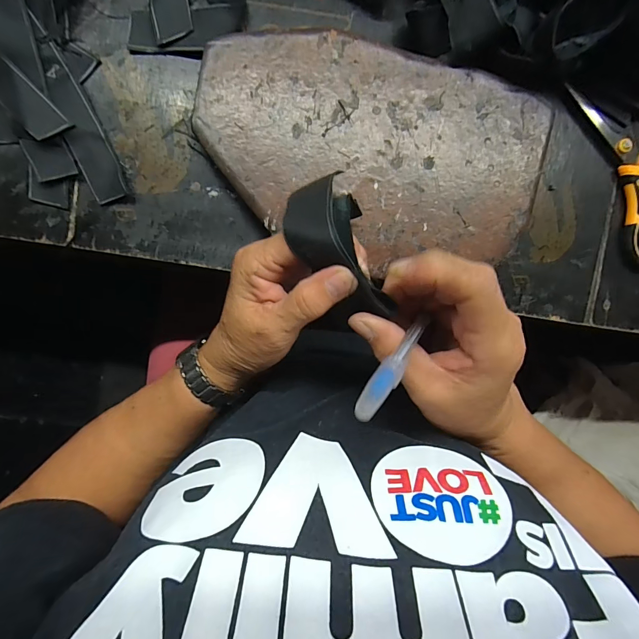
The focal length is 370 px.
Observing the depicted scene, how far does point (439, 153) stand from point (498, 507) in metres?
0.248

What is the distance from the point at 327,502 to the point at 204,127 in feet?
0.859

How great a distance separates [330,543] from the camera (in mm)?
168

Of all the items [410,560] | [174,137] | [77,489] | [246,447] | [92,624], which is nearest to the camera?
[92,624]

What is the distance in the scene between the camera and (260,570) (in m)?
0.154

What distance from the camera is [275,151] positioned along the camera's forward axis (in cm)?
27.5

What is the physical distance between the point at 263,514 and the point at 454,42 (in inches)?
13.26

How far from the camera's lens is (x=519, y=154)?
296 mm

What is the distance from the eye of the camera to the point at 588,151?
0.321 metres

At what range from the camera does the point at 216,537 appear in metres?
0.160

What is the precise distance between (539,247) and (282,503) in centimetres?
30.0

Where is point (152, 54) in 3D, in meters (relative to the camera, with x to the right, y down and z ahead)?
(-0.128, -0.203, 0.282)

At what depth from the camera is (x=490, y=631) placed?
0.485ft

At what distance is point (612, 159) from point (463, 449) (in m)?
0.292

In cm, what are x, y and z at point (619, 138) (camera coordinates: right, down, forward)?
(26.2, -15.8, 32.1)

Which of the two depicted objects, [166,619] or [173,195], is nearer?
[166,619]

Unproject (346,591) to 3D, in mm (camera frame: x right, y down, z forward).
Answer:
(11, 114, 154)

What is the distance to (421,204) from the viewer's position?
0.290m

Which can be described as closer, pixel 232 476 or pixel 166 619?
pixel 166 619

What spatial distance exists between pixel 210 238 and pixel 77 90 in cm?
14.1

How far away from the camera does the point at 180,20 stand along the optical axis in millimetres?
274

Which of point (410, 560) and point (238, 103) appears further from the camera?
point (238, 103)

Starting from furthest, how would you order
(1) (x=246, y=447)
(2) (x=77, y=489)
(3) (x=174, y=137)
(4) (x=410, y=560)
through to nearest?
(3) (x=174, y=137) > (2) (x=77, y=489) > (1) (x=246, y=447) > (4) (x=410, y=560)
